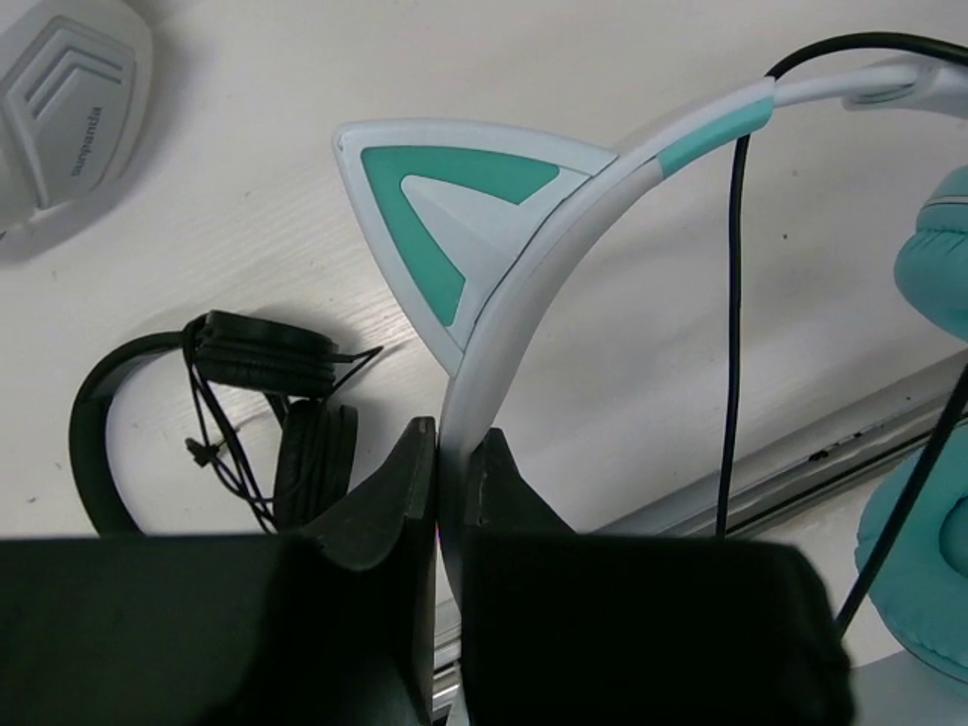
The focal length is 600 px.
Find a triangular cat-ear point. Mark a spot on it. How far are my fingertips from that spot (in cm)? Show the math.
Where the fingertips would meet: pixel (459, 435), depth ≈ 14.9 cm
Triangular cat-ear point: pixel (451, 197), depth ≈ 11.1 cm
Ahead = object depth - fingertip depth = 11.1 - 14.9 = -3.8 cm
Right of the fingertips ≈ 0.0 cm
Down from the fingertips ≈ -4.9 cm
Distance = √(ahead² + right² + down²) = √((-3.8)² + 0.0² + (-4.9)²) = 6.2 cm
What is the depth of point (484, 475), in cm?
10.5
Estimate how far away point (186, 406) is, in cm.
33.9
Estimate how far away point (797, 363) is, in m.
0.344
